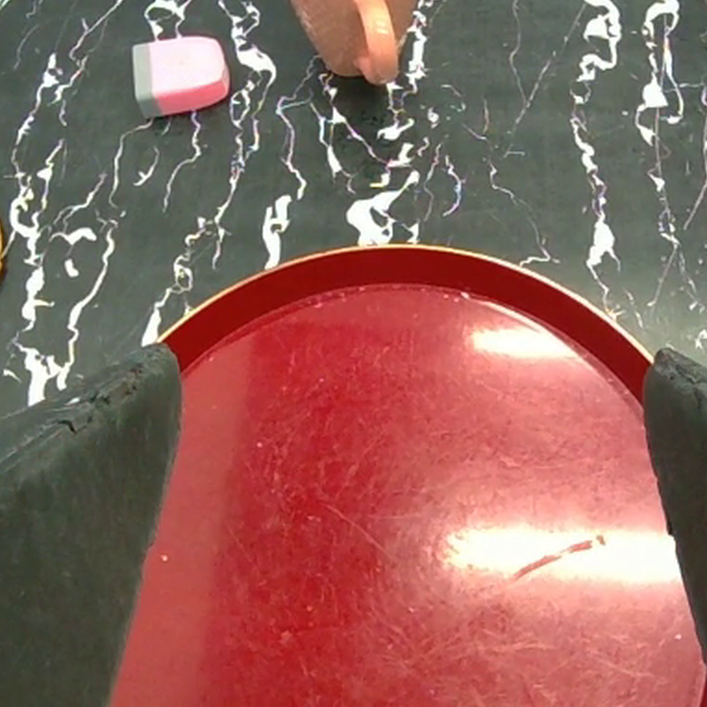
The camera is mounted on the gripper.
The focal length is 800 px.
Q1. Dragging the pink block at 178,67 to the right in the image: away from the centre or toward the centre?
A1. toward the centre

Q2. If this image were split down the middle into two tiles, which tile would lack the pink block at 178,67, right or left?
A2. right

